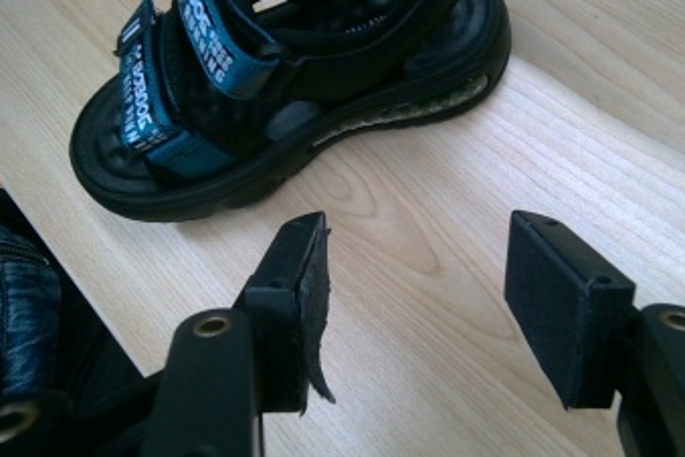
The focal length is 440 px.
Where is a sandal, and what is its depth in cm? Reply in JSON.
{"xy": [247, 85], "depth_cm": 13.2}
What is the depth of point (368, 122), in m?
0.19
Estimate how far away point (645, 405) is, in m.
0.07
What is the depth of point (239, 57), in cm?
12.3
